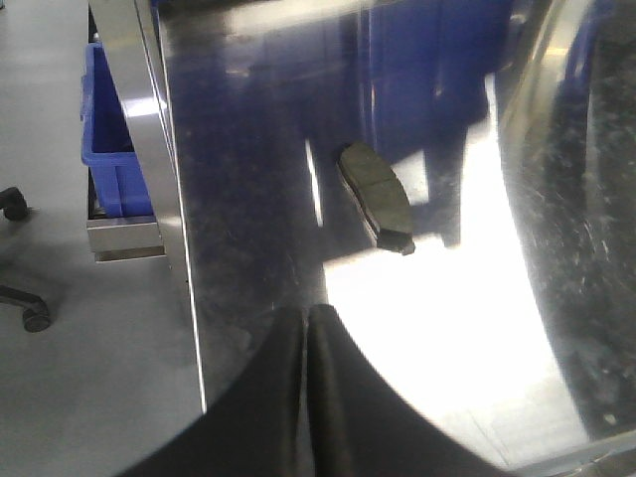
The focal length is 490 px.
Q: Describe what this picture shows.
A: A dark gripper points over a shiny metal table with a small greyish block on it, while a blue bin and some chair casters are visible off to the left.
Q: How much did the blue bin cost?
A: Can't tell from the photo
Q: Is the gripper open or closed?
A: Closed, or nearly so
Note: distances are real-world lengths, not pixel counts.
Q: How far is it from the point at (591, 115) over to the point at (212, 419)?
A: 0.495 metres.
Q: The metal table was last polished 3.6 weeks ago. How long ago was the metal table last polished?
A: It was last polished 3.6 weeks ago.
